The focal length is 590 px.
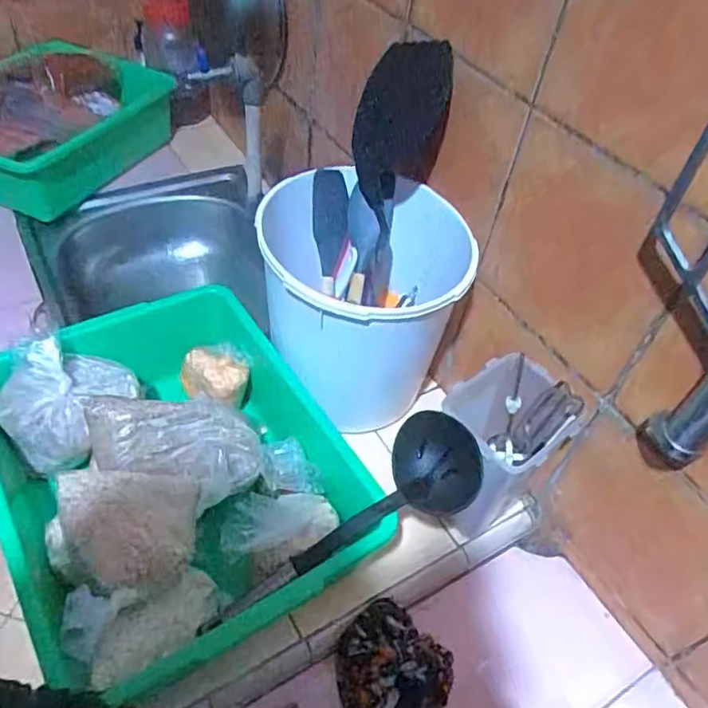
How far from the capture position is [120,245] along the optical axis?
114.1 cm

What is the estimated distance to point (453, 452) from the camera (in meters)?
0.56

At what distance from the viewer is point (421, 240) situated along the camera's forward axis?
792 mm

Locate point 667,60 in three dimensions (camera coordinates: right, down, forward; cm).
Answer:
(23.0, -21.6, 43.4)

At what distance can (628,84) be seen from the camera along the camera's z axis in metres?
0.47

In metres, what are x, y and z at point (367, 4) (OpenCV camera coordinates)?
(0.015, -0.390, 0.659)

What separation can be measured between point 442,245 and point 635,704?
56.8 centimetres

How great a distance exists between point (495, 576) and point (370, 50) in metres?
0.69

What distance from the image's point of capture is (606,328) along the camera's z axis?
548mm

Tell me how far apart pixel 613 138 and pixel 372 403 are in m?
0.41

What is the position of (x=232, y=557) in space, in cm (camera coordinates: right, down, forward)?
(-10.4, 17.5, 50.7)

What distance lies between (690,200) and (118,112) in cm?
110.8

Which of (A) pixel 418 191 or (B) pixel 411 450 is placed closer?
(B) pixel 411 450

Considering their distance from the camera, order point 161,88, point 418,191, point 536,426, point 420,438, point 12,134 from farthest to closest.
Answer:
1. point 161,88
2. point 12,134
3. point 418,191
4. point 536,426
5. point 420,438

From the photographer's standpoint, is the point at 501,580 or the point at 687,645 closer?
the point at 687,645

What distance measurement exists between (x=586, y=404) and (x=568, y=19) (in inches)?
13.73

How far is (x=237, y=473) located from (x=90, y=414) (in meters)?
0.15

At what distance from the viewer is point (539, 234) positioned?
0.60 m

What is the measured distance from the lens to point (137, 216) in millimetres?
1164

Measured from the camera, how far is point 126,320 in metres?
0.71

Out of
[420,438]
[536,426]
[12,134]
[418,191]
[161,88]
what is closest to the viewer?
[420,438]

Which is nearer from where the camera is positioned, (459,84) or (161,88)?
(459,84)

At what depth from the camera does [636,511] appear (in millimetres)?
590
